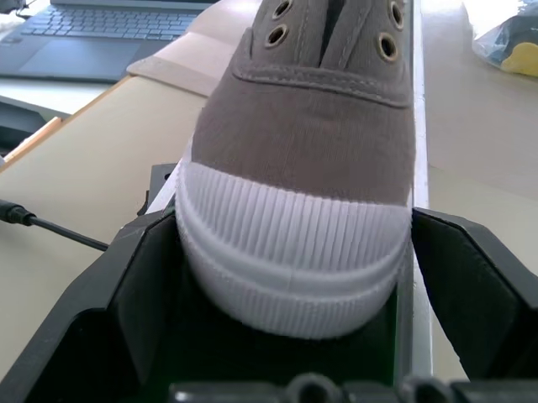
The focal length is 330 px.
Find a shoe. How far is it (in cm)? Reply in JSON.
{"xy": [296, 178], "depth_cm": 7.2}
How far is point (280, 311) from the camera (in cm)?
7.4
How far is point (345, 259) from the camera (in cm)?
7.1
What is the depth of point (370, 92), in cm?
7.6
